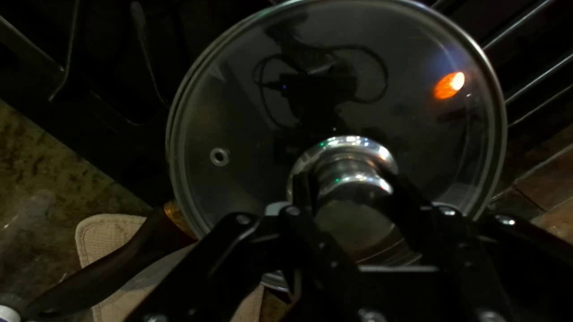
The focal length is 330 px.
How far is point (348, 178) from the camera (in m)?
0.155
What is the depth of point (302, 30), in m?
0.167
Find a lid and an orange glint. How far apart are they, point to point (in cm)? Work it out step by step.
Lid: at (325, 69), depth: about 17.7 cm
Orange glint: at (450, 84), depth: about 18.3 cm
Offset across the image: about 7.1 cm
Depth offset = 18.3 - 17.7 = 0.6 cm
Total distance = sqrt(offset across the image^2 + depth offset^2) = sqrt(7.1^2 + 0.6^2) = 7.1 cm
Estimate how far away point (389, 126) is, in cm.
19.3
